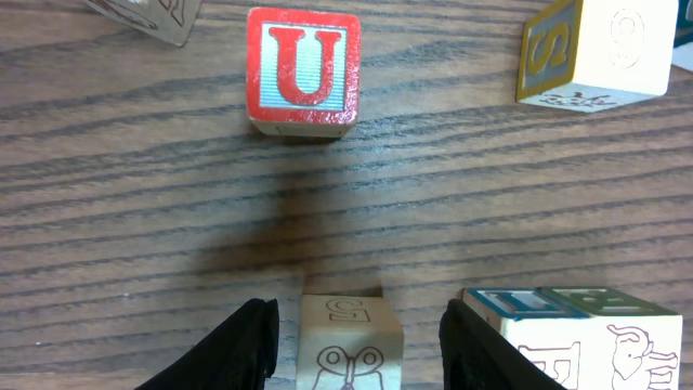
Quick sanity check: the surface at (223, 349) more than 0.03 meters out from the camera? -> Yes.
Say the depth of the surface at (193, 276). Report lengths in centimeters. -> Roughly 12.3 centimeters.
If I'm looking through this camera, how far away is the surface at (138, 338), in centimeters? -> Roughly 12.2 centimeters.
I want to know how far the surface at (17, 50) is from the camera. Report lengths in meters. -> Roughly 0.115 meters.
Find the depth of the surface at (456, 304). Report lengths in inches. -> Roughly 3.4 inches.
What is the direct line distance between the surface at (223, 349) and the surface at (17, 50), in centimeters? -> Roughly 12.6 centimeters.
